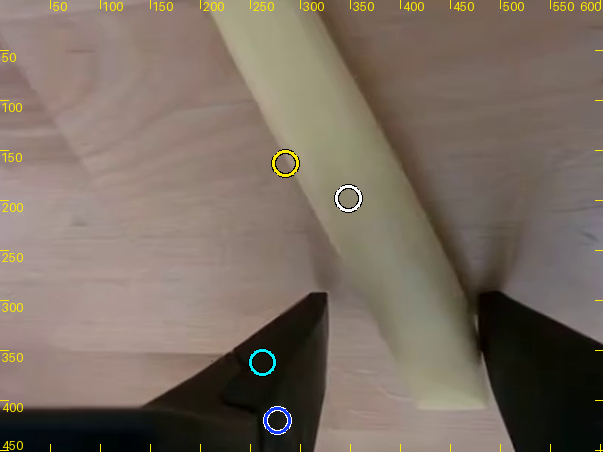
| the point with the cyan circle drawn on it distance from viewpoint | 7.2 centimetres |
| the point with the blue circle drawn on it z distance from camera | 6.5 centimetres |
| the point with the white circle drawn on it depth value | 9.0 centimetres |
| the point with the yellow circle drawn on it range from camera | 9.8 centimetres |
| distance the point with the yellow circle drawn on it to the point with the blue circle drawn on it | 5.1 centimetres |
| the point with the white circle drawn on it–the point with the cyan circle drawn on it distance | 3.4 centimetres |
